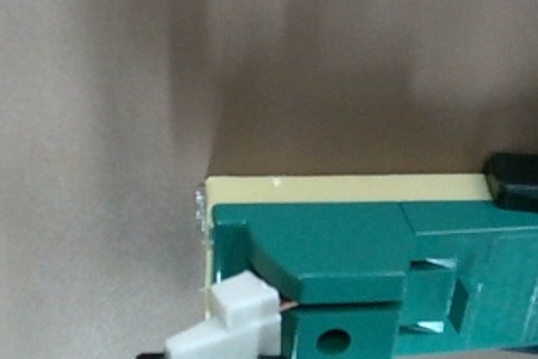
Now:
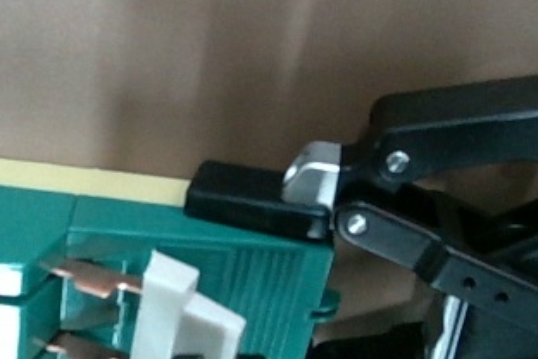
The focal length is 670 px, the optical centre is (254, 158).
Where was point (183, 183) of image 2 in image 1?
[478, 177]
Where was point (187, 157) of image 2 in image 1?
[477, 153]
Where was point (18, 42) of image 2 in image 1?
[332, 69]
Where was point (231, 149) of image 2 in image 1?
[518, 140]
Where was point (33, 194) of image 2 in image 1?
[364, 206]
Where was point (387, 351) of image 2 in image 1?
out of view
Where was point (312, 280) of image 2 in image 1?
out of view
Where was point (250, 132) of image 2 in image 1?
[536, 122]
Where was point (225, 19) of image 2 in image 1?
[518, 22]
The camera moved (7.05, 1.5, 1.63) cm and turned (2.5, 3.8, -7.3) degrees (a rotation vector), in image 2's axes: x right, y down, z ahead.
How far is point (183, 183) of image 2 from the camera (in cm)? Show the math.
Match in image 1: (478, 177)
Lens distortion: small
Without the rotation = (478, 177) rotated by (-2.5, -3.8, 7.3) degrees = (424, 231)
Disparity in x = 424 - 183 = 241 px
Pixels from centre = 424 - 254 = 170 px
Depth = (focal length * move right - pixels from centre * move ahead) / disparity = (670 * 7.05 - 170 * 1.63) / 241 = (4723.5 - 277.1) / 241 = 4446.4 / 241 = 18.4 cm
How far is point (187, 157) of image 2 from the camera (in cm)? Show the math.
Match in image 1: (477, 153)
Lens distortion: small
Without the rotation = (477, 153) rotated by (-2.5, -3.8, 7.3) degrees = (426, 207)
Disparity in x = 426 - 187 = 239 px
Pixels from centre = 426 - 254 = 172 px
Depth = (focal length * move right - pixels from centre * move ahead) / disparity = (670 * 7.05 - 172 * 1.63) / 239 = (4723.5 - 280.36) / 239 = 4443.14 / 239 = 18.6 cm
